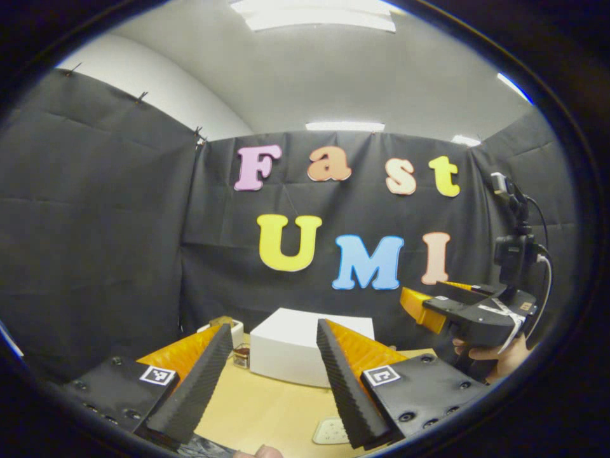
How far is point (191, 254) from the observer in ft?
3.614

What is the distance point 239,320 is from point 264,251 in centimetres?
48.8

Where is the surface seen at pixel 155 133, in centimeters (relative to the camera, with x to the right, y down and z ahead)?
(-86.3, -67.6, 84.3)

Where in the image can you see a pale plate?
[330, 432]

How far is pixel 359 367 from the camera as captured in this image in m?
0.072

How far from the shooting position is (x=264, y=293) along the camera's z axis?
3.424 feet

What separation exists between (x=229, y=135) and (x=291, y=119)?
110.4 centimetres

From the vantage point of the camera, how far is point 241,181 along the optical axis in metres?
1.173

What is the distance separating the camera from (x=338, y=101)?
2356 millimetres

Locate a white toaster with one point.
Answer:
[235,330]

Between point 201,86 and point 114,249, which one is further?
point 201,86

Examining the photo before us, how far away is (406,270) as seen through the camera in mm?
990

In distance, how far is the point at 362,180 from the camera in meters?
1.093

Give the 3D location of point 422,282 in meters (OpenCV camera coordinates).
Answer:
(0.672, 0.324, 0.961)

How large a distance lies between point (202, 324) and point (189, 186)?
3.418ft

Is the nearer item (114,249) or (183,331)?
(114,249)

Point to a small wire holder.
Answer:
(241, 357)

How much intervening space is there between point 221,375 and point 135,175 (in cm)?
116.6

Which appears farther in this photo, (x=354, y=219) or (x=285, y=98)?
(x=285, y=98)

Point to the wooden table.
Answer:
(262,413)

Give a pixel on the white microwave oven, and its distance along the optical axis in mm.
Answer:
(293,353), 551 mm

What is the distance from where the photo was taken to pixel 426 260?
38.54 inches
